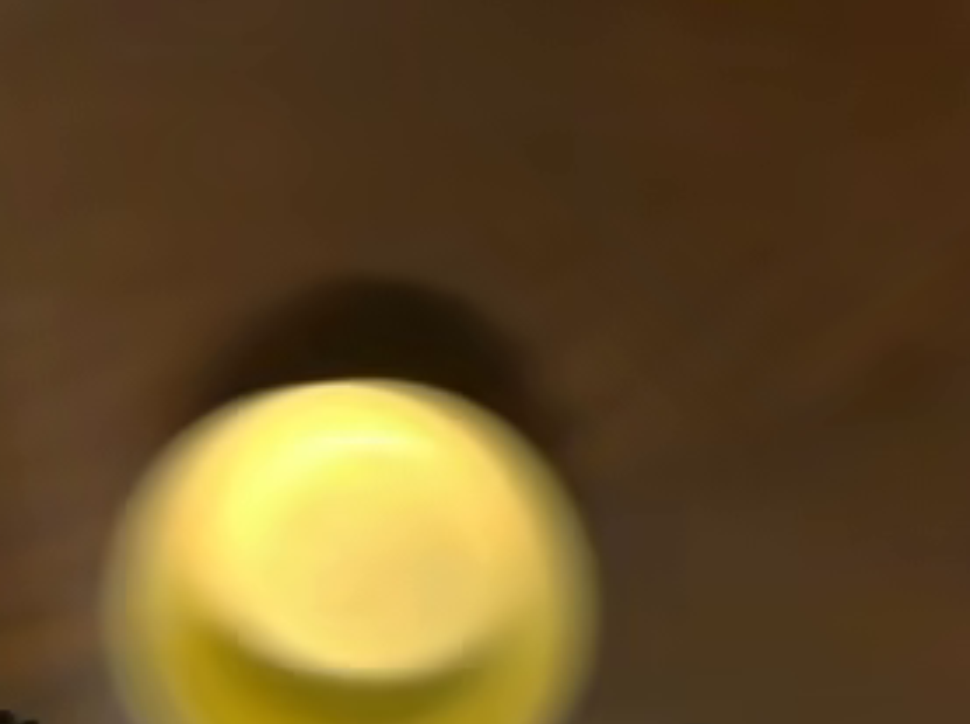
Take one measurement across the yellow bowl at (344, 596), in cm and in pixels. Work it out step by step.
True size ≈ 15.1 cm
Edges: (106, 605), (590, 605)
Apparent size = 590 - 106 = 484 px
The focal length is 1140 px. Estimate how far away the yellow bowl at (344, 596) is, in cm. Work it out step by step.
Depth = focal length · true size / apparent size = 1140 · 15.1 / 484 = 35.6 cm
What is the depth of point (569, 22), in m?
0.352
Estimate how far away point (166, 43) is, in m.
0.365
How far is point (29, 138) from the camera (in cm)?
36.8
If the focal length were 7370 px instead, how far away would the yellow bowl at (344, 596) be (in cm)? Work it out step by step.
Depth = focal length · true size / apparent size = 7370 · 15.1 / 484 = 229.9 cm
